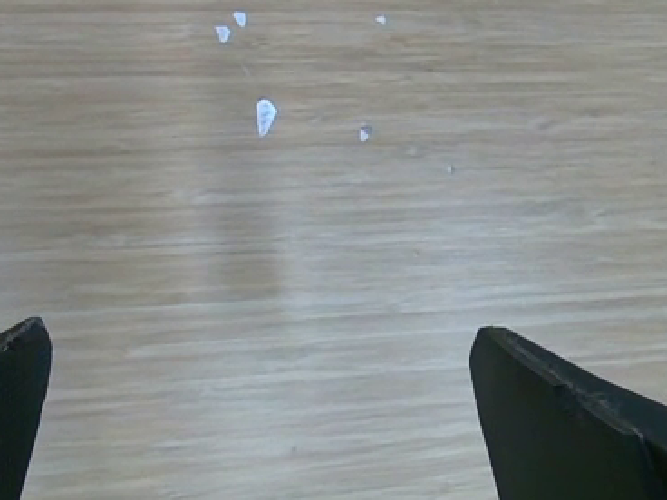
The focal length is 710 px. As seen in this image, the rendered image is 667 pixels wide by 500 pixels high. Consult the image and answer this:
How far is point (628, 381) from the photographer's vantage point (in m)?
0.37

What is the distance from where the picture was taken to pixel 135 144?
30.9 centimetres

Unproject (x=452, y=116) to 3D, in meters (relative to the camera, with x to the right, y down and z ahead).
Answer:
(0.056, -0.063, 0.342)

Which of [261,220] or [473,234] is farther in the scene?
[473,234]

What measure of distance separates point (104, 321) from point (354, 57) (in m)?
0.17

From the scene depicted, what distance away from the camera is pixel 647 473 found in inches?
3.35

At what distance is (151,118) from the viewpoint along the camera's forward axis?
0.31 meters

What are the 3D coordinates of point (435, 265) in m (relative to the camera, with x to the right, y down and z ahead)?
(0.048, 0.007, 0.344)

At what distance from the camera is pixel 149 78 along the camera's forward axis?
0.31m

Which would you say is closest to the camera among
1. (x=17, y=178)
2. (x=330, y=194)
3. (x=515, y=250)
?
(x=17, y=178)

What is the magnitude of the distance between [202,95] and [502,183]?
14.9 centimetres

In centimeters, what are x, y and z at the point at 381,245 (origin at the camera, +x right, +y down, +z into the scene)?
(2.2, -0.2, 33.7)

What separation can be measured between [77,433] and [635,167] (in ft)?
0.97

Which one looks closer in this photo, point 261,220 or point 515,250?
point 261,220

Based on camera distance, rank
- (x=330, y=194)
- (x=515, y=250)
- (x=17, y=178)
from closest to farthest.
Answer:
1. (x=17, y=178)
2. (x=330, y=194)
3. (x=515, y=250)

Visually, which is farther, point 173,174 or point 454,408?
point 454,408

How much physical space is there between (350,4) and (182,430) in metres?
0.21

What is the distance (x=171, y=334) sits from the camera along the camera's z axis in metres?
0.32

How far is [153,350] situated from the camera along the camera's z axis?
31.5 cm

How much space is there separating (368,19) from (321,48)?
2.6cm

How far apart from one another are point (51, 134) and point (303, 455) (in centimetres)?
18.5

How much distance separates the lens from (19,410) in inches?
4.99

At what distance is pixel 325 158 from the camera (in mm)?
329
